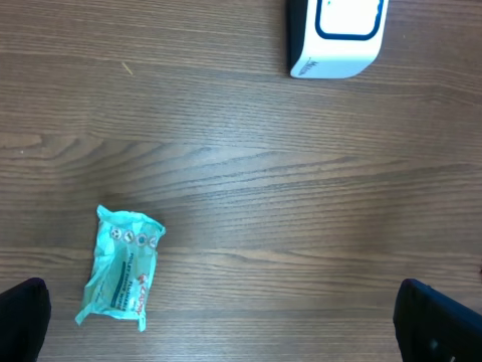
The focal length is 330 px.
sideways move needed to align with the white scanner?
right by 12.2 cm
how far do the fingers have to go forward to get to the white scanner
30.3 cm
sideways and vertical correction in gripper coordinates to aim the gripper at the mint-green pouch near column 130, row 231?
left by 9.4 cm, down by 13.0 cm
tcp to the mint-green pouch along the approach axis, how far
22.1 cm
